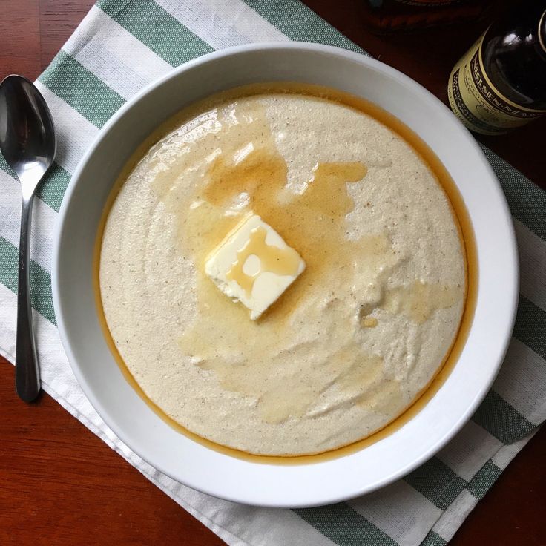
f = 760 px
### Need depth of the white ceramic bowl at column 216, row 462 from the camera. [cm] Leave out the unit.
36.4

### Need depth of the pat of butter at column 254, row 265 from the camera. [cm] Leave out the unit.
34.8

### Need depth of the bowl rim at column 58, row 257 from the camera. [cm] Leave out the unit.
34.6

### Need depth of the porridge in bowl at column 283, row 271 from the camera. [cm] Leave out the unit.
34.9

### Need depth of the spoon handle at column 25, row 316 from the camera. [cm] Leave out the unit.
37.1

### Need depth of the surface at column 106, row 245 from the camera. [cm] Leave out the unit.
36.5

